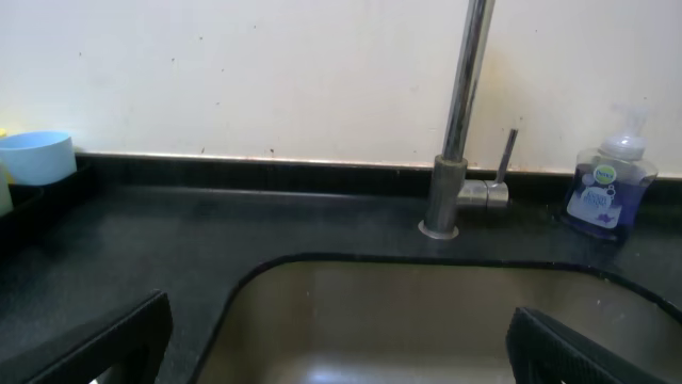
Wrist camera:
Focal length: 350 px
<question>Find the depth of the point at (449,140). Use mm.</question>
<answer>376mm</answer>
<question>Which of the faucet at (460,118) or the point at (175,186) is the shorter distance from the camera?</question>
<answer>the faucet at (460,118)</answer>
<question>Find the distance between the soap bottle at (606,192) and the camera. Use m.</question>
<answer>0.412m</answer>
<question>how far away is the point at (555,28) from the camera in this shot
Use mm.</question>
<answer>418mm</answer>
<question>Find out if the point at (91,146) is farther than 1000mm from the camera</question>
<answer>no</answer>
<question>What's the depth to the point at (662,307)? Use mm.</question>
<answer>342mm</answer>
